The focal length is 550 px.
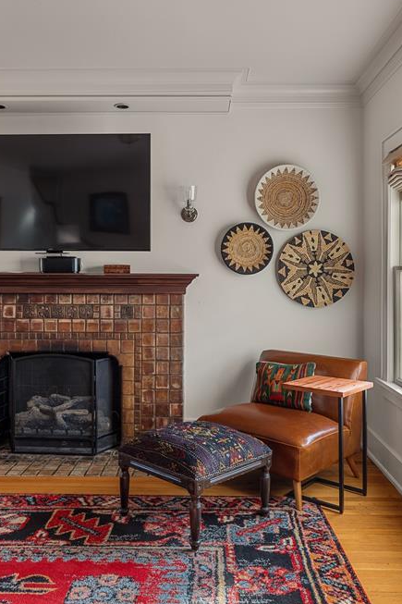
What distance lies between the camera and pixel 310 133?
412 centimetres

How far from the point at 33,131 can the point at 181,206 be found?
1.27 metres

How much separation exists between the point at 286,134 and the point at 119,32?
153 centimetres

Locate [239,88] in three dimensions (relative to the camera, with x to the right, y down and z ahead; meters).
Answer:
(0.29, -1.57, 3.96)

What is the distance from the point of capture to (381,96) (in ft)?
11.8

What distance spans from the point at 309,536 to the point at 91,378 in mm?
1949

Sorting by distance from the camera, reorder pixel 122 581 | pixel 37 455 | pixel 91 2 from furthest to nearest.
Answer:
pixel 37 455
pixel 91 2
pixel 122 581

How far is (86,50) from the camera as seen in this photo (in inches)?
132

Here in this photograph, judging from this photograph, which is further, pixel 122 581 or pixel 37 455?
pixel 37 455

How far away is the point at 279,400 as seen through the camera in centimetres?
351

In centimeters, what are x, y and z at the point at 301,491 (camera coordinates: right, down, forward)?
(57, 108, 317)

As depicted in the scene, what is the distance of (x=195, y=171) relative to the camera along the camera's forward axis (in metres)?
4.13

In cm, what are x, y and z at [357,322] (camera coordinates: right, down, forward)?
(118, 15, 415)

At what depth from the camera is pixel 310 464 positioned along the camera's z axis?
3.00 metres

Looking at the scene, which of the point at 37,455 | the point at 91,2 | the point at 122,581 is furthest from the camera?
the point at 37,455

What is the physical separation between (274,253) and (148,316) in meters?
1.06

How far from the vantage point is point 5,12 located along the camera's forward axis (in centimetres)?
287

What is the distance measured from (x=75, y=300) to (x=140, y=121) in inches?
56.5

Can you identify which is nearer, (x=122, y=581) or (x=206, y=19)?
(x=122, y=581)

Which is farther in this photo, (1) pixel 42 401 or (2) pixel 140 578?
(1) pixel 42 401

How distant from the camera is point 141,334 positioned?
4024 millimetres

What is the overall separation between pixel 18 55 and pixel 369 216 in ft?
8.63

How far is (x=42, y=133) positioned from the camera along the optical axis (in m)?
4.12
